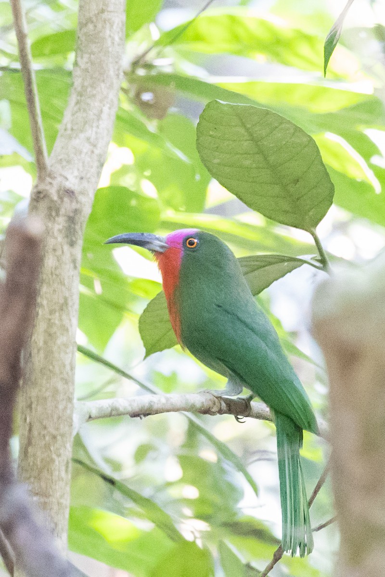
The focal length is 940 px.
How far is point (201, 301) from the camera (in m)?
0.830
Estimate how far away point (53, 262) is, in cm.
56.8
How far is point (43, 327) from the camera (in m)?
0.561
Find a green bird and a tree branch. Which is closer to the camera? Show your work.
Green bird: at (236, 351), depth ≈ 79.0 cm
Tree branch: at (174, 407), depth ≈ 64.4 cm
Compare the depths: 64.4 < 79.0
Closer: tree branch
